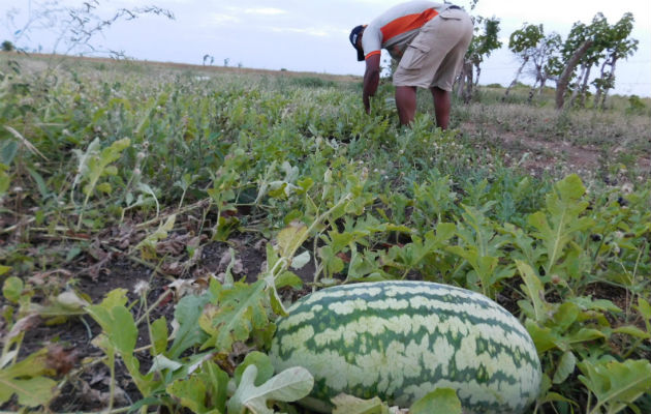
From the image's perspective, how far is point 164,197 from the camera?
8.61 ft

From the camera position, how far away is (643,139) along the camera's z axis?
687cm

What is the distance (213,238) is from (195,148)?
0.76m

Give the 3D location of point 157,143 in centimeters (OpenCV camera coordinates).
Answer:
(-101, -38, 279)

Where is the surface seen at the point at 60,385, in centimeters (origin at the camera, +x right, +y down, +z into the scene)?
(-69, 46, 120)

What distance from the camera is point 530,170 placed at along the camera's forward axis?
4609 mm

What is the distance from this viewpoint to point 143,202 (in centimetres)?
231

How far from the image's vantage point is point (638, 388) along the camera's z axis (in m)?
1.35

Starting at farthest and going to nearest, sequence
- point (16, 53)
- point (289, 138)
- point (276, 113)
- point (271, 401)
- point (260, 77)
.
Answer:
1. point (260, 77)
2. point (276, 113)
3. point (289, 138)
4. point (16, 53)
5. point (271, 401)

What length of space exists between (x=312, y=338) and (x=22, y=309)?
832 millimetres

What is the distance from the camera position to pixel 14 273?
1729 millimetres

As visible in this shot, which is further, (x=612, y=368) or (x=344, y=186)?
(x=344, y=186)

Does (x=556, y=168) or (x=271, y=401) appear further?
(x=556, y=168)

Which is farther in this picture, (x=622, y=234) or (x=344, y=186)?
(x=344, y=186)

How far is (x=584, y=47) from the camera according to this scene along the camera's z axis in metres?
13.8

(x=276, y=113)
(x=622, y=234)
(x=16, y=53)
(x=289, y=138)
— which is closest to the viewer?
(x=622, y=234)

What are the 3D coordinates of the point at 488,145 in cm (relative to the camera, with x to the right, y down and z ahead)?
(188, -71, 537)

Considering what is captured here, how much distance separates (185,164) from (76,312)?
1.35 m

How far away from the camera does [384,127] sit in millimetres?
4480

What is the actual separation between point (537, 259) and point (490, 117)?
20.8ft

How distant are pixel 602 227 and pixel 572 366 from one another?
3.13ft

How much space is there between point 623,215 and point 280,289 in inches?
67.4

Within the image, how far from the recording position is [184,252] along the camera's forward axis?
86.8 inches
